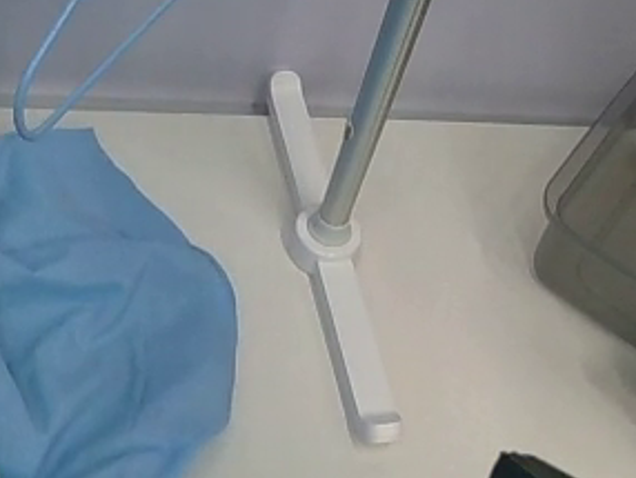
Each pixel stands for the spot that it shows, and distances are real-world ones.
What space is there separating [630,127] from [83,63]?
52.3 cm

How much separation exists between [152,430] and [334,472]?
141mm

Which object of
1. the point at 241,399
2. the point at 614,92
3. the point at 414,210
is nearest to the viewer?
the point at 241,399

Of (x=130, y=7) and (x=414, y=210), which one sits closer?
(x=130, y=7)

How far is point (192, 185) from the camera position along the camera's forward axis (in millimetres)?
747

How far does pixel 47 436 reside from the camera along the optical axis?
0.518m

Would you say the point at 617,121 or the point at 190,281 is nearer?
the point at 190,281

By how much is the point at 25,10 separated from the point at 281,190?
0.836 feet

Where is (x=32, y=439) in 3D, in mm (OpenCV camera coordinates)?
(-176, 122, 511)

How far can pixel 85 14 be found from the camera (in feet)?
2.398

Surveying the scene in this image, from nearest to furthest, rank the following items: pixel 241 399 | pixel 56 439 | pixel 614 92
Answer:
pixel 56 439 < pixel 241 399 < pixel 614 92

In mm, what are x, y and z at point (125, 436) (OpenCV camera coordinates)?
(-122, 125, 531)

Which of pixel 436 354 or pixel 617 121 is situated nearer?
pixel 436 354

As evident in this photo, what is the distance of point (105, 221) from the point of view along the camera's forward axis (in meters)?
0.674

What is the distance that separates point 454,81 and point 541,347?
0.941ft

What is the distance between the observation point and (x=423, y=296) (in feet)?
2.391

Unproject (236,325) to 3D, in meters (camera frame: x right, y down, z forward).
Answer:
(-0.062, 0.066, 0.649)

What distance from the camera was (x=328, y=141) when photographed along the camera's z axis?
2.696 feet

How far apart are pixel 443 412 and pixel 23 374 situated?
0.312 m

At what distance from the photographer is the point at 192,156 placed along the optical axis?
76.8 centimetres

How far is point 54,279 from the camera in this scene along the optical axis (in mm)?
604

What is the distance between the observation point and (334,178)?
66.0cm

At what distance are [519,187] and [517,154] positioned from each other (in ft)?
0.149
